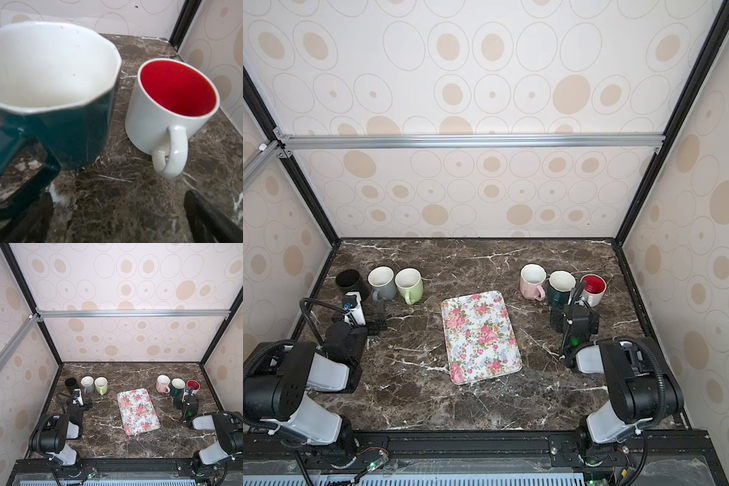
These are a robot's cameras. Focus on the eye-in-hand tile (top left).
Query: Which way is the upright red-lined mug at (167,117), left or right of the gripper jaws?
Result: Right.
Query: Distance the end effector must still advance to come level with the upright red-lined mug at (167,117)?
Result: Roughly 42 millimeters.
